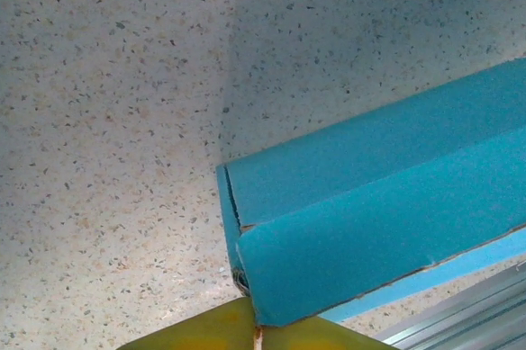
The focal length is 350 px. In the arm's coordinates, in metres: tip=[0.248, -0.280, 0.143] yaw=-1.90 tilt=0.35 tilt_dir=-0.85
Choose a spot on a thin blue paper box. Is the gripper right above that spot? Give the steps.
Thin blue paper box: at (364, 212)
Where the gripper would land: (222, 208)
Error right in the image ≈ 0.030 m
Error up in the image ≈ 0.026 m
Image right, in the arm's axes = (cos(yaw), sin(yaw)) = (cos(-1.90), sin(-1.90)) = (-0.323, -0.946)
Image up, in the arm's axes = (-sin(yaw), cos(yaw)) = (0.946, -0.323)
Move = error right * image right + error up * image up = 0.030 * (-0.323, -0.946) + 0.026 * (0.946, -0.323) = (0.015, -0.037) m
New position = tip + move = (0.248, -0.280) + (0.015, -0.037) = (0.263, -0.317) m
Distance to move = sqrt(0.015^2 + (-0.037)^2) = 0.040 m
Lined up (within 0.02 m)? 0.040 >= 0.02, so no
